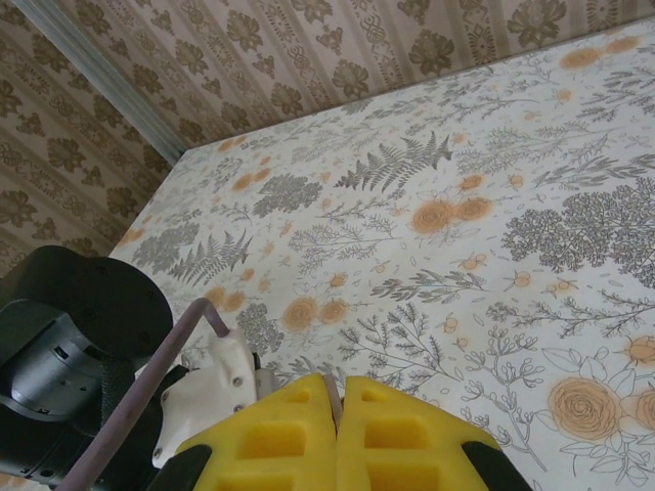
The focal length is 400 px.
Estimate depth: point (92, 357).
0.167 m from the camera.
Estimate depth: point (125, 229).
0.867 m from the camera.
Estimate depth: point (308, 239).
0.494 m from the camera.
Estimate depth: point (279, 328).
0.423 m from the camera.
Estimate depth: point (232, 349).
0.242 m from the camera.
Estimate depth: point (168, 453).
0.225 m from the camera.
